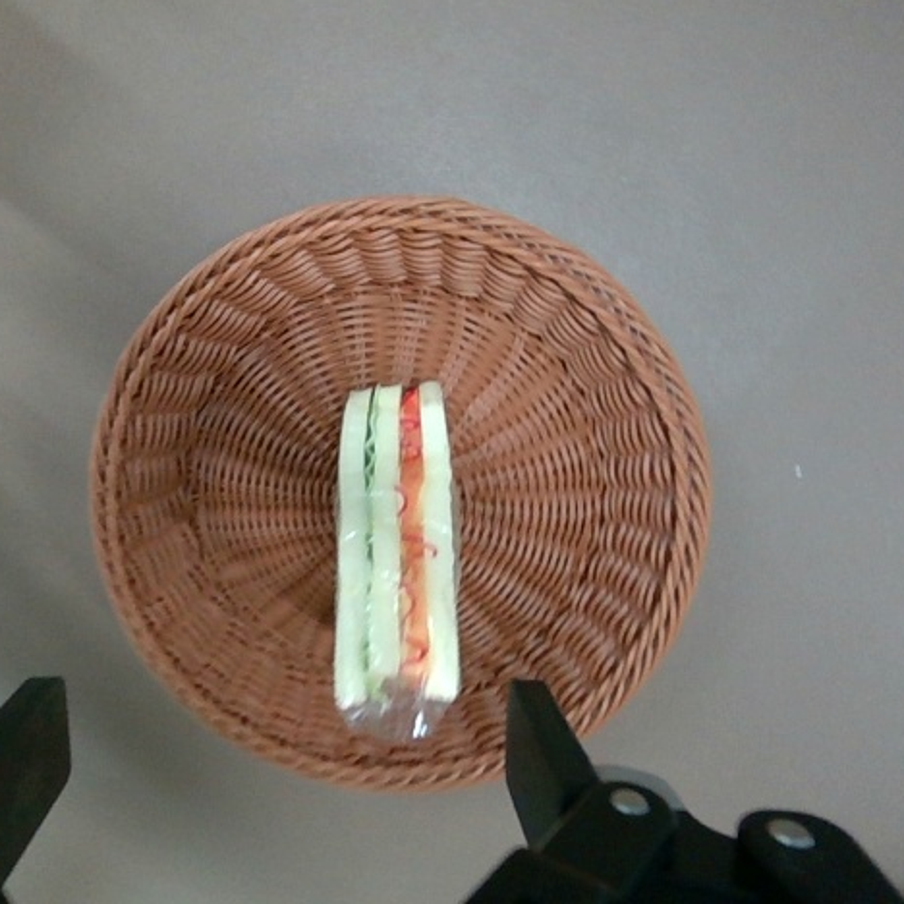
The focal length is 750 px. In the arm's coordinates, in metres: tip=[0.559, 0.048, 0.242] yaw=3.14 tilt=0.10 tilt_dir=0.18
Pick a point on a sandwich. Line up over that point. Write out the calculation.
Sandwich: at (398, 557)
Going straight down, the gripper lands at: (357, 494)
Error right in the image ≈ 0.019 m
Error up in the image ≈ -0.022 m
Image right, in the arm's axes = (cos(yaw), sin(yaw)) = (cos(3.14), sin(3.14)) = (-1.000, 0.002)
Image up, in the arm's axes = (-sin(yaw), cos(yaw)) = (-0.002, -1.000)
Move = error right · image right + error up · image up = 0.019 · (-1.000, 0.002) + (-0.022) · (-0.002, -1.000) = (-0.019, 0.022) m
Goal = tip + move = (0.559, 0.048) + (-0.019, 0.022) = (0.540, 0.070) m
Length of the move = √((-0.019)² + 0.022²) = 0.029 m
Lined up before the move (within 0.02 m)? 0.029 ≥ 0.02, so no
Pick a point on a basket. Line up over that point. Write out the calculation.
Basket: at (207, 480)
Going straight down, the gripper lands at: (357, 494)
Error right in the image ≈ -0.086 m
Error up in the image ≈ -0.008 m
Image right, in the arm's axes = (cos(yaw), sin(yaw)) = (cos(3.14), sin(3.14)) = (-1.000, 0.002)
Image up, in the arm's axes = (-sin(yaw), cos(yaw)) = (-0.002, -1.000)
Move = error right · image right + error up · image up = -0.086 · (-1.000, 0.002) + (-0.008) · (-0.002, -1.000) = (0.086, 0.008) m
Goal = tip + move = (0.559, 0.048) + (0.086, 0.008) = (0.645, 0.056) m
Length of the move = √(0.086² + 0.008²) = 0.086 m
Lined up before the move (within 0.02 m)? 0.086 ≥ 0.02, so no
